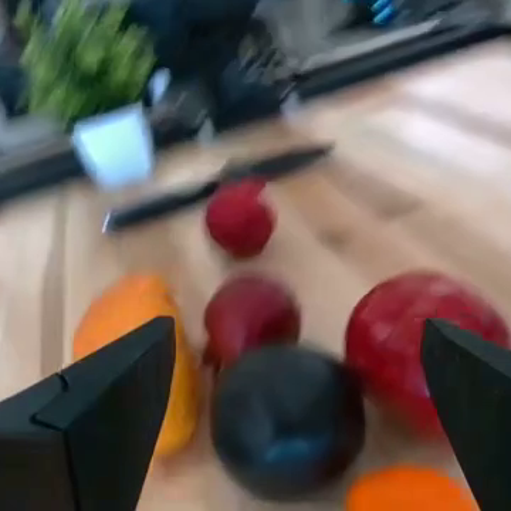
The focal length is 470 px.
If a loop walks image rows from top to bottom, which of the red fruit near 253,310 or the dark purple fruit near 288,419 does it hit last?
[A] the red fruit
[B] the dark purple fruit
B

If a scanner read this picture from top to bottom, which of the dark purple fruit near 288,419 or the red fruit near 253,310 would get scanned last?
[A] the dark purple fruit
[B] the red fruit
A

